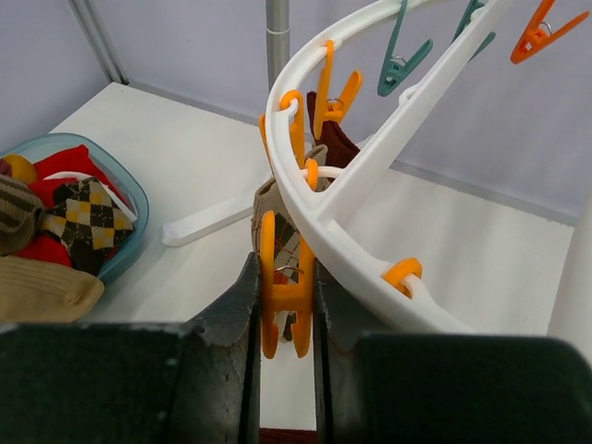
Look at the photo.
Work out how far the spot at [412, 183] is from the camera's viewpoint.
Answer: 56.3 cm
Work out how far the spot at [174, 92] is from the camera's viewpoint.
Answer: 71.5 cm
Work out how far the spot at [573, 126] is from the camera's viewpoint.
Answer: 44.0 cm
